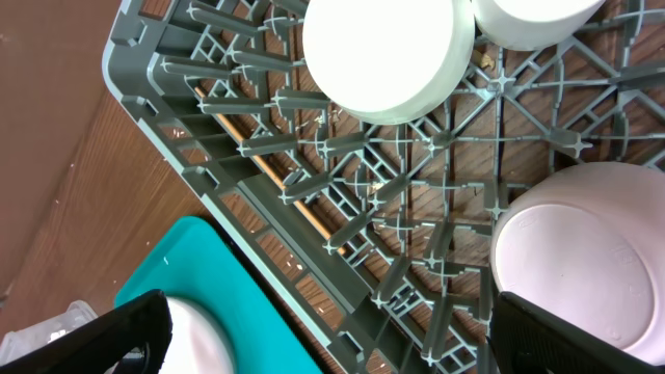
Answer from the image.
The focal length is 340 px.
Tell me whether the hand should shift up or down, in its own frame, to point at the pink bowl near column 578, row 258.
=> down
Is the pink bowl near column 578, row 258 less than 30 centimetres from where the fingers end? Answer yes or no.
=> yes
